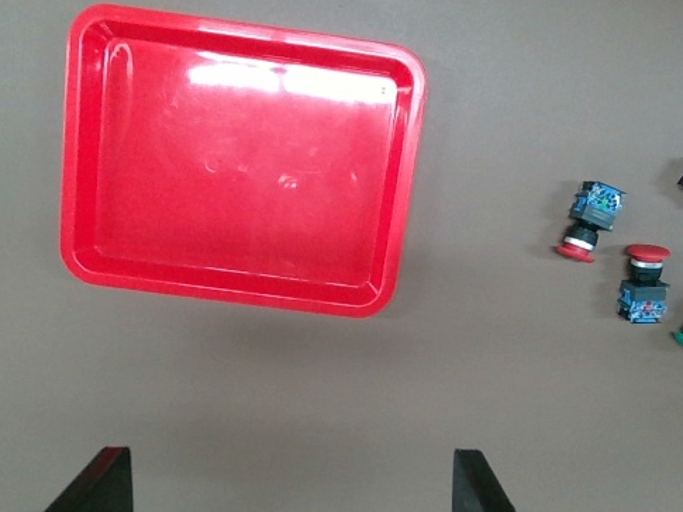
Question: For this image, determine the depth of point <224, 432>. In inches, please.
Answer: 23.5

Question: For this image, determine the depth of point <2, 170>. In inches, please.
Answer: 21.0

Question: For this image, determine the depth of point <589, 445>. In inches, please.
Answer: 24.4

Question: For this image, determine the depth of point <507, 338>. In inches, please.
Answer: 23.2

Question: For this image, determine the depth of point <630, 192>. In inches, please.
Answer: 22.3

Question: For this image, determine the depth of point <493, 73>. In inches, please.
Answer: 21.1

